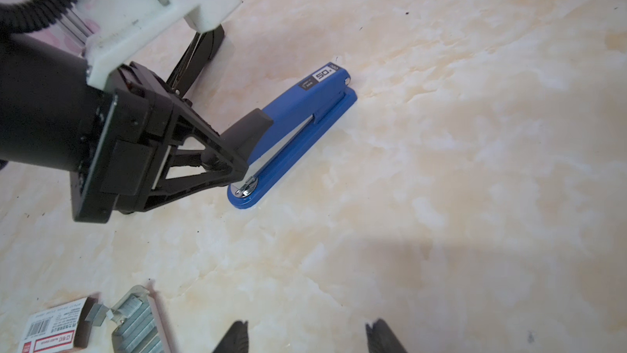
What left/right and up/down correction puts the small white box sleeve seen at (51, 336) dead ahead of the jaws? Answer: Left 22.6 cm; down 13.0 cm
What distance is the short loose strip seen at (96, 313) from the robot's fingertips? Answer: 25.0 cm
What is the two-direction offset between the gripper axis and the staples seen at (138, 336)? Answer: Left 13.3 cm; down 10.8 cm
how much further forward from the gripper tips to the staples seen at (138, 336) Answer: 7.6 cm
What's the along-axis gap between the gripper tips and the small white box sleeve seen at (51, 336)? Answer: 9.3 cm
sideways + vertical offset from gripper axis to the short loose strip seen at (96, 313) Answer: Left 19.1 cm; down 12.0 cm
